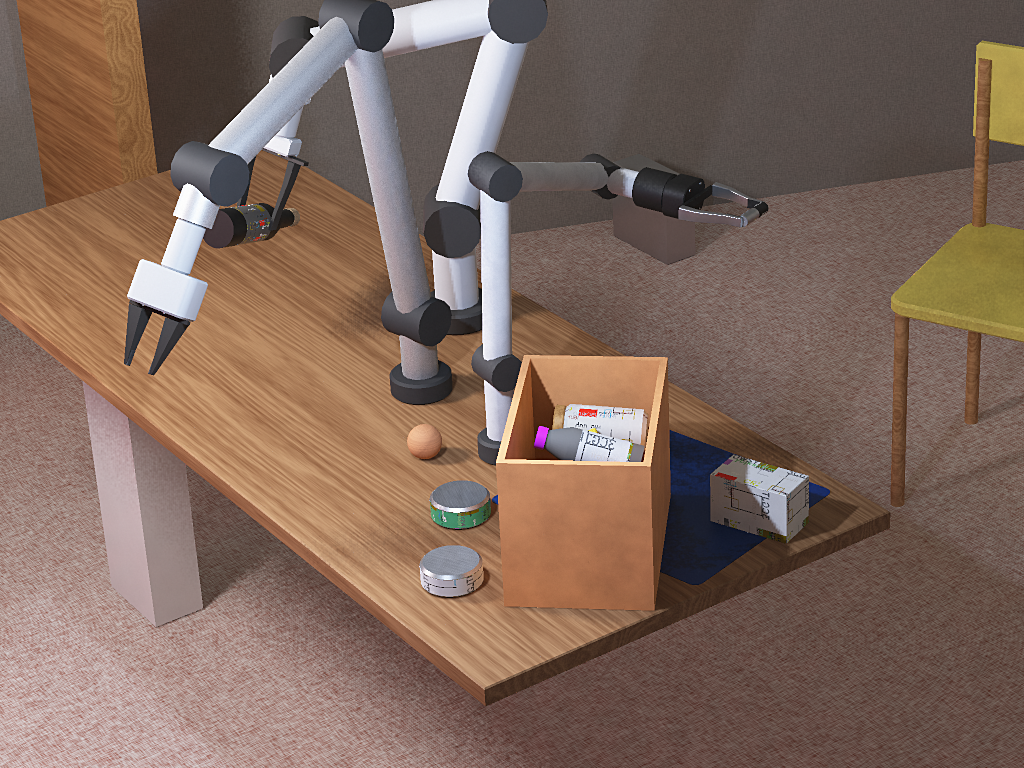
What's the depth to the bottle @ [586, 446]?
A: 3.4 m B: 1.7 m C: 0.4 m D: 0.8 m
A
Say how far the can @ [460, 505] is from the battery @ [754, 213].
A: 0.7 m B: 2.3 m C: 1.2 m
A
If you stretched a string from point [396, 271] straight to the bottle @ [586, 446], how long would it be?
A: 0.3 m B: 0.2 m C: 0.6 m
C
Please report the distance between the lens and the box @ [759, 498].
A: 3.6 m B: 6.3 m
A
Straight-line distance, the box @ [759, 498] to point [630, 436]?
0.2 m.
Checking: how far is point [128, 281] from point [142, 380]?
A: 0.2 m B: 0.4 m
B
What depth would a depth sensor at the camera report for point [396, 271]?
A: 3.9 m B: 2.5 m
A
